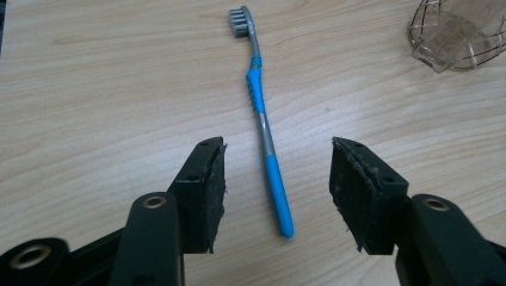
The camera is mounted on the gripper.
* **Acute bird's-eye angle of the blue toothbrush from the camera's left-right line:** 78 degrees
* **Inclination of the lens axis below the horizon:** 66 degrees
